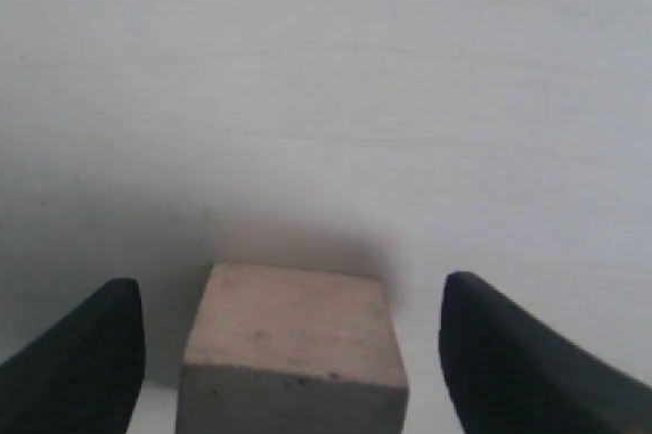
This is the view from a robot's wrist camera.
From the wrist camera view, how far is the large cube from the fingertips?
2.3 cm
